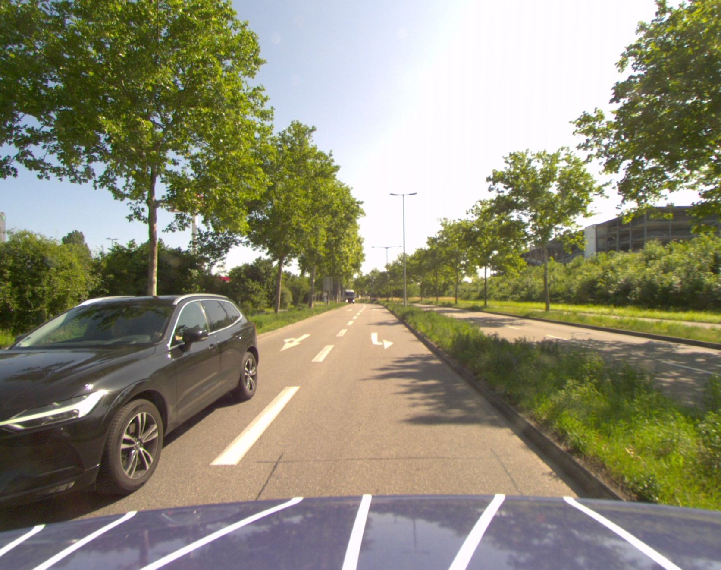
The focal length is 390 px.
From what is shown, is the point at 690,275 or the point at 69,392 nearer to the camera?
the point at 69,392

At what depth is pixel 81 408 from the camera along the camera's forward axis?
2856 millimetres

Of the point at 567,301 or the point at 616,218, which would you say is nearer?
the point at 616,218

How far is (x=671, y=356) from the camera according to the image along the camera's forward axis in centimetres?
1054

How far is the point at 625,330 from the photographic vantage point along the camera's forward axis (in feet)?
51.4

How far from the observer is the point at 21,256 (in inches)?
597

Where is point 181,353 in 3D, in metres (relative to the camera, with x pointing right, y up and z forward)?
(-1.87, -0.72, 4.11)

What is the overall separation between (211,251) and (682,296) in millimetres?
33344

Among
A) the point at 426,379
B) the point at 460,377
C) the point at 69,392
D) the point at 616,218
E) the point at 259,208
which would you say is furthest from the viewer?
the point at 259,208

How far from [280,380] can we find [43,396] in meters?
5.33

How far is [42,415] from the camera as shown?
9.00 ft

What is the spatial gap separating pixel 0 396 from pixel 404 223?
31896mm

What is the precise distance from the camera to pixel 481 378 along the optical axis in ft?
21.3

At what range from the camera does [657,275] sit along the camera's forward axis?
3112cm

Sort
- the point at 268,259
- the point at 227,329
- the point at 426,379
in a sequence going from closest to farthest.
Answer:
the point at 227,329 < the point at 426,379 < the point at 268,259

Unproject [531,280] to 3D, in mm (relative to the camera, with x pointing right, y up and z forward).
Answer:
(26308, 677, 59928)

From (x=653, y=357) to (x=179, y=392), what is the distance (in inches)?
469

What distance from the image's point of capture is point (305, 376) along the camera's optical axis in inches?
329

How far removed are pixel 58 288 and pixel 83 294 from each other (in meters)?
1.29

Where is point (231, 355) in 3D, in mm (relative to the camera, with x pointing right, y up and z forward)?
(-1789, -981, 5452)

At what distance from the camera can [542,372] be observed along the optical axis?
6.02 m

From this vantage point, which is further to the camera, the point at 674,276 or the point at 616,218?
the point at 674,276

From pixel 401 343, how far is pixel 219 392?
937 cm
